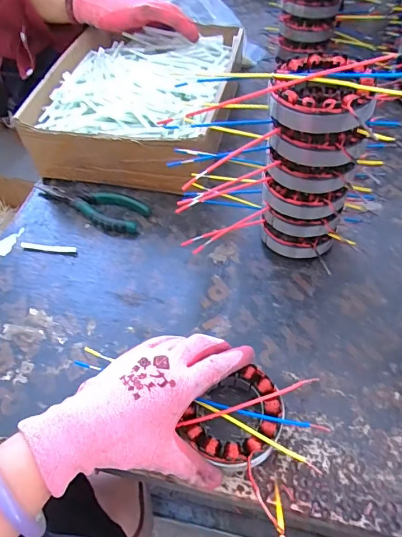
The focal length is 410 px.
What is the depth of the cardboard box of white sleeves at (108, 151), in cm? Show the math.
Opposite edges: (17, 132), (221, 134)
True size across the view ≈ 29.6 cm
Apparent size = √((221 − 17)² + (134 − 132)²) = 204 px
Distance from the camera = focal length × true size / apparent size = 410 × 29.6 / 204 = 59.5 cm
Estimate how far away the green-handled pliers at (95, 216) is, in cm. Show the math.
Opposite edges: (40, 194), (150, 212)
True size across the view ≈ 14.4 cm
Apparent size = √((150 − 40)² + (212 − 194)²) = 111 px
Distance from the camera = focal length × true size / apparent size = 410 × 14.4 / 111 = 53.2 cm
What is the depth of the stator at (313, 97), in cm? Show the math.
Opposite edges: (269, 100), (376, 100)
True size across the view ≈ 9.0 cm
Apparent size = 376 − 269 = 107 px
Distance from the camera = focal length × true size / apparent size = 410 × 9.0 / 107 = 34.5 cm
